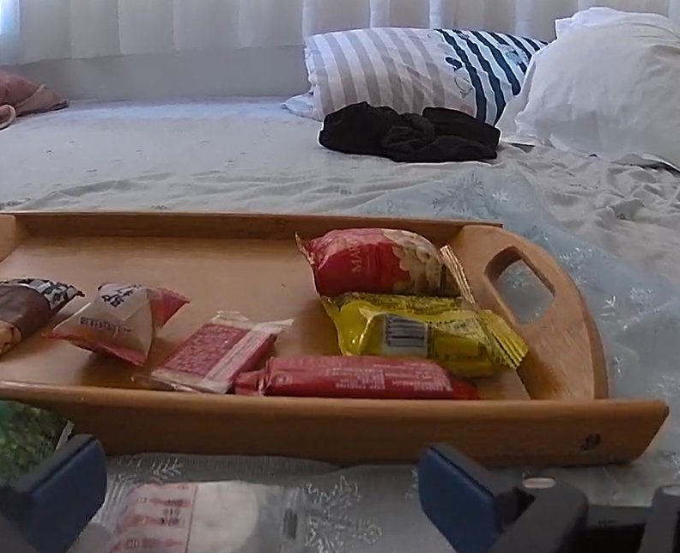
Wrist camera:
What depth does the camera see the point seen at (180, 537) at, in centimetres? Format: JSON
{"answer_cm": 15.2}
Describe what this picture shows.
A wooden tray holding several wrapped snacks sits on a bed, with pillows and a dark piece of cloth behind it and the gripper's jaws at the bottom of the view.
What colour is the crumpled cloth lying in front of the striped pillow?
The crumpled cloth is black.
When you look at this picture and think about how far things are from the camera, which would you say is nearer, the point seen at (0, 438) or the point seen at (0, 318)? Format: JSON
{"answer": "point seen at (0, 438)"}
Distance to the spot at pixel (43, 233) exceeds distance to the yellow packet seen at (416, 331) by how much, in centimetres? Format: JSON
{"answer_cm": 16.2}
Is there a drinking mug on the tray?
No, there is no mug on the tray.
